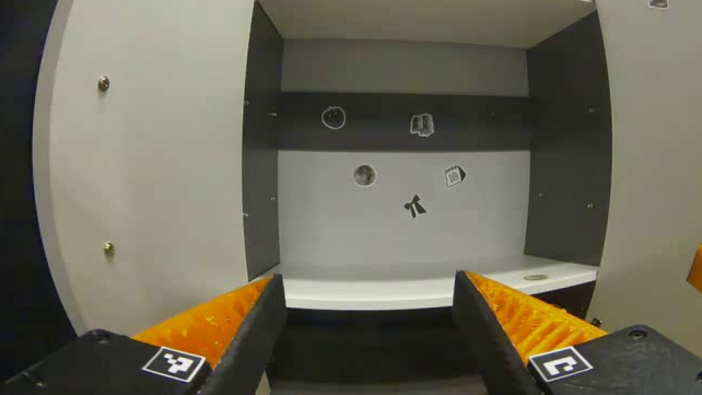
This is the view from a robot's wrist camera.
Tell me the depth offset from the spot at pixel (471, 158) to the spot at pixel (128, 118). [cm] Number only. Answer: -45.3
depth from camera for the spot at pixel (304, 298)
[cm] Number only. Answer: 38.2
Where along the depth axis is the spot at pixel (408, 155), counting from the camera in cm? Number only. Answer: 61.8
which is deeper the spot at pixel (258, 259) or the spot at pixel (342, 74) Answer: spot at pixel (342, 74)
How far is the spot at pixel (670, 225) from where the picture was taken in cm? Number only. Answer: 24.4
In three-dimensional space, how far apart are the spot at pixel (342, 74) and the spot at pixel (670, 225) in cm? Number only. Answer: 57.0
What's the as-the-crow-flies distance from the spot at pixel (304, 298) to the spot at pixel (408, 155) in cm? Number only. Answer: 35.6
